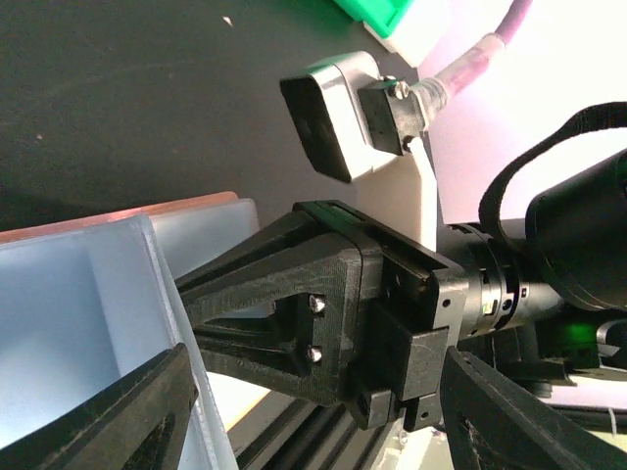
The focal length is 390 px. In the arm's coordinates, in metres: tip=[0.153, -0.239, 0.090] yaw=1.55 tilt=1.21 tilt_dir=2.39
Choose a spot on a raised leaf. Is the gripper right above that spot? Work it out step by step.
Raised leaf: pixel (68, 323)
Going straight down, the gripper lands at: (111, 366)
Error right in the picture ≈ -0.024 m
Error up in the picture ≈ 0.012 m
Picture right, in the arm's axes = (cos(yaw), sin(yaw)) = (cos(1.55), sin(1.55)) = (0.021, 1.000)
Picture up, in the arm's axes = (-sin(yaw), cos(yaw)) = (-1.000, 0.021)
Move = error right * picture right + error up * picture up = -0.024 * (0.021, 1.000) + 0.012 * (-1.000, 0.021) = (-0.013, -0.024) m
New position = tip + move = (0.153, -0.239) + (-0.013, -0.024) = (0.140, -0.263) m
Distance to move = sqrt((-0.013)^2 + (-0.024)^2) = 0.027 m
Lined up (within 0.02 m)? 0.027 >= 0.02, so no
